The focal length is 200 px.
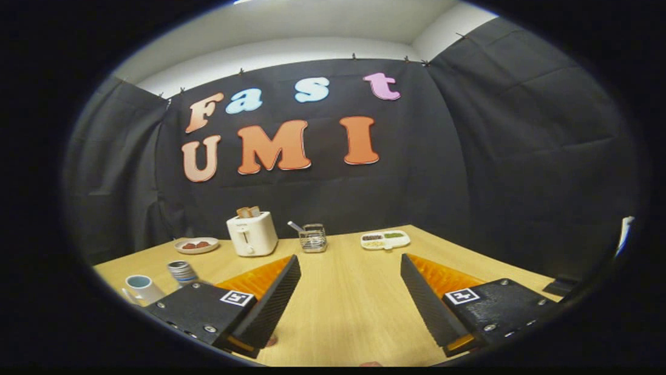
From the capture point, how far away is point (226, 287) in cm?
8.5

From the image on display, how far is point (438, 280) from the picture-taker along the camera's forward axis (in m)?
0.092

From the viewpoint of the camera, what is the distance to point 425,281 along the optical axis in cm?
9.2

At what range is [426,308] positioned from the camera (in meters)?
0.076

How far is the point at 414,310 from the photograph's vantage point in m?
0.222

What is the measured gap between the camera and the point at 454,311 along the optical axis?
5.5 cm

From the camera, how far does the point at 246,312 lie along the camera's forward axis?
6.4 centimetres

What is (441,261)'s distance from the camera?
15.46 inches

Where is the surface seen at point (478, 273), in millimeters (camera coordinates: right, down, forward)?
(287, 202, 269)

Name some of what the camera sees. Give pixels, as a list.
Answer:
- small plate (196, 245)
- wire holder (312, 239)
- divided tray (384, 240)
- white cup (142, 287)
- bottle (182, 271)
- wooden table (345, 302)

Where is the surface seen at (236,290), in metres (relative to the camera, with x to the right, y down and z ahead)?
(-0.055, 0.066, 0.085)
